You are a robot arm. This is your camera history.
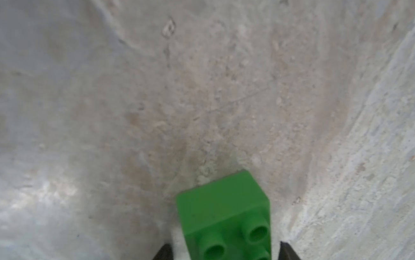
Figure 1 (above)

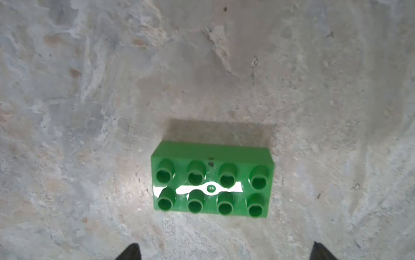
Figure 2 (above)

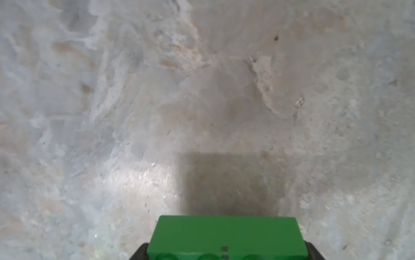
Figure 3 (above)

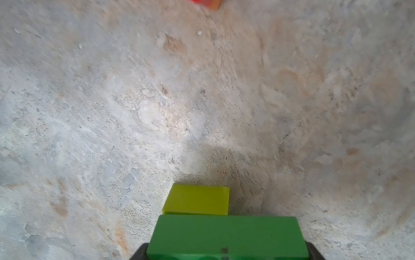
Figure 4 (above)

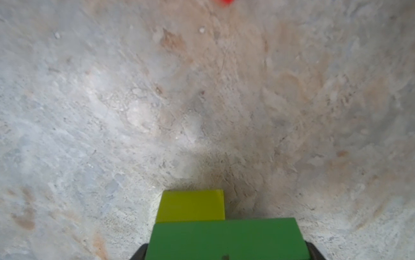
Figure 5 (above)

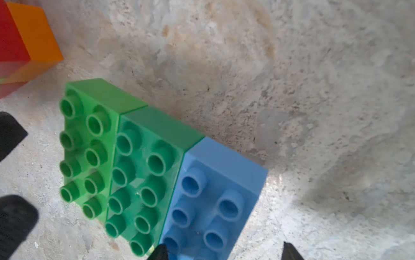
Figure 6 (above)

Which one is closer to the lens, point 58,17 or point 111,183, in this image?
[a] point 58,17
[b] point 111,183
b
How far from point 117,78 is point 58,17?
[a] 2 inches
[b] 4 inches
a
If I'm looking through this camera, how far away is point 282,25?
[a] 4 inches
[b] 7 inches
a
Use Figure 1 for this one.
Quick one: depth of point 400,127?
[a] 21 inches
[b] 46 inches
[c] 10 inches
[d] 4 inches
d
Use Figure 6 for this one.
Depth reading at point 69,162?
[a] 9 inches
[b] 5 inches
b
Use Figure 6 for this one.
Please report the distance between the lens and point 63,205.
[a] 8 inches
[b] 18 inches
a
